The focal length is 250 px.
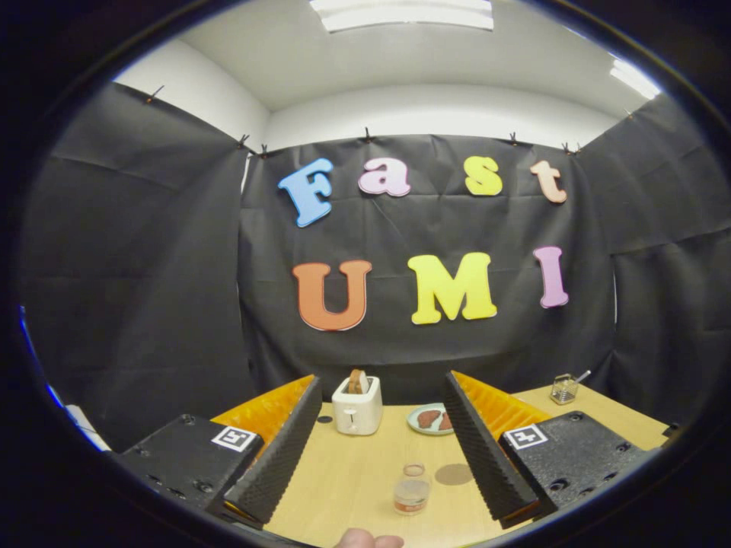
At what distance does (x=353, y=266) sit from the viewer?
1001mm

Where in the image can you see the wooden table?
[350, 479]

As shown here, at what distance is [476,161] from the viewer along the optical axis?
104.5 cm

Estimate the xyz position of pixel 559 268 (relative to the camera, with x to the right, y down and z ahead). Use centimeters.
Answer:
(86.6, -4.0, 87.4)

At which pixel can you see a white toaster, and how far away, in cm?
[357, 406], 59.3 cm

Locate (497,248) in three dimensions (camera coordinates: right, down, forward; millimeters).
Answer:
(558, -130, 952)

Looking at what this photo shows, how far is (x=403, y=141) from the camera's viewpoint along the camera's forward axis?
1.114 m

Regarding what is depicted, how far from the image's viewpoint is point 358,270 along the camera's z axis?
0.995m

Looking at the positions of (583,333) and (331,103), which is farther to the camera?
(331,103)

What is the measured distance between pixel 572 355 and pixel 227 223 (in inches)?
68.08

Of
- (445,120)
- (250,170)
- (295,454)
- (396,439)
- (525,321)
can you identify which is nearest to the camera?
(295,454)

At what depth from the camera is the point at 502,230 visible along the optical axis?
966 mm

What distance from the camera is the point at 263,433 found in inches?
3.14

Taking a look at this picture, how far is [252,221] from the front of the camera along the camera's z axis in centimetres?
106.6

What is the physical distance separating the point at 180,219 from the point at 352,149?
35.81 inches

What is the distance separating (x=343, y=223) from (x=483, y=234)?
0.603 metres

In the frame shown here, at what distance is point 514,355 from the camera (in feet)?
2.757

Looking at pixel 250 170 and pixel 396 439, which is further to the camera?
pixel 250 170

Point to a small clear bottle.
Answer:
(411, 495)

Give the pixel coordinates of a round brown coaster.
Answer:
[454, 474]

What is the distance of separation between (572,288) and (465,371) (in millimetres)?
663
